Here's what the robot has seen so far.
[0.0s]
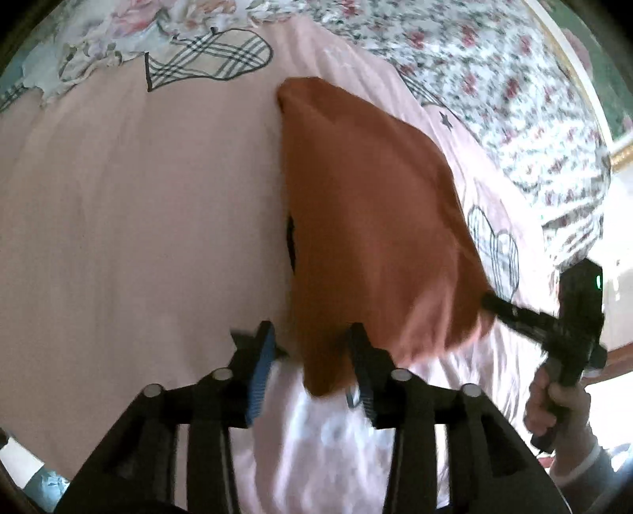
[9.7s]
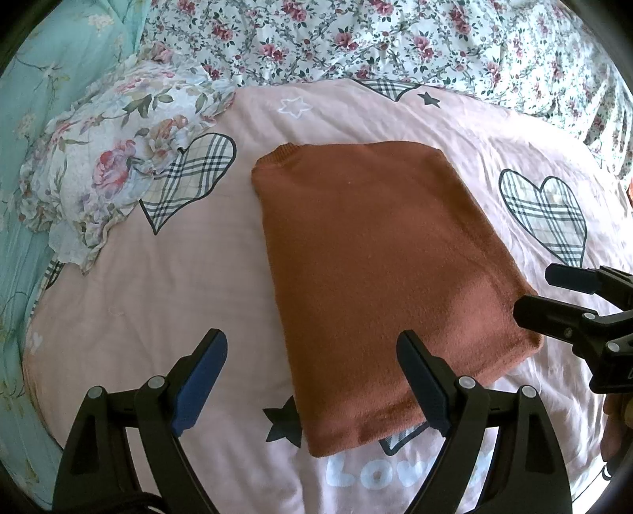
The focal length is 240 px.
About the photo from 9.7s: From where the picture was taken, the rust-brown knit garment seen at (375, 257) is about 0.200 meters away.
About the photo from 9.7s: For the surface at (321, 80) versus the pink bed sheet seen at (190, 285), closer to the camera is the pink bed sheet seen at (190, 285).
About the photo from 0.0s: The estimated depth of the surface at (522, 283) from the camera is 0.412 meters.
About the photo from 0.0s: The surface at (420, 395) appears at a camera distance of 0.065 meters.
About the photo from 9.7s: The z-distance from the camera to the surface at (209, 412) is 0.179 meters.
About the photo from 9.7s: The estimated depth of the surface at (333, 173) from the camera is 0.249 meters.
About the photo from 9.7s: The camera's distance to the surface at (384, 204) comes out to 0.225 meters.
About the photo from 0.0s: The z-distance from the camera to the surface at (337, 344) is 0.134 meters.
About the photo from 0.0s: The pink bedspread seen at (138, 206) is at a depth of 0.143 meters.
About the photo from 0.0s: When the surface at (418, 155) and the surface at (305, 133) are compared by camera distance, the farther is the surface at (418, 155).
